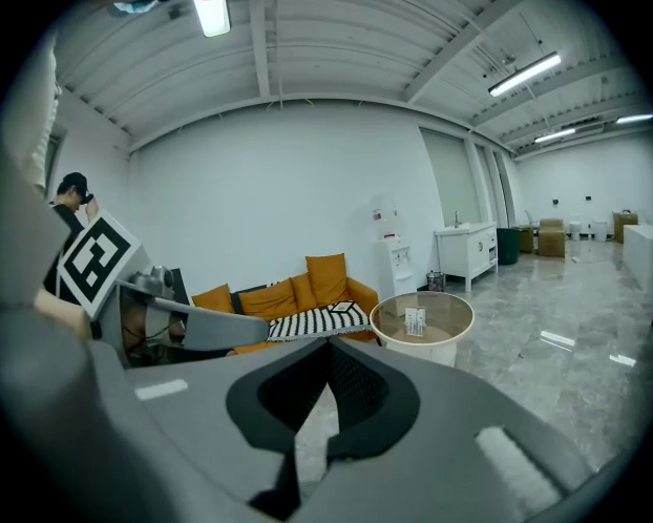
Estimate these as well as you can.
Input: At what distance from the camera does the orange sofa at pixel (268, 298) appear? Use feet. Leave out the unit.
Output: 4.4
Input: If I drew a straight line from the orange sofa at pixel (268, 298) to the surface at (391, 172), how long would it be? Use feet. Leave out the unit.
Output: 6.4
Input: i need the depth for the surface at (210, 235)
Use feet. Leave out the unit.
Output: 4.5
Input: Depth of the surface at (448, 296) from the viewer? Use feet. Leave out the unit.
Output: 2.8
Input: does the surface at (467, 204) sit further than 20 feet away from the lens
Yes or no?
Output: no
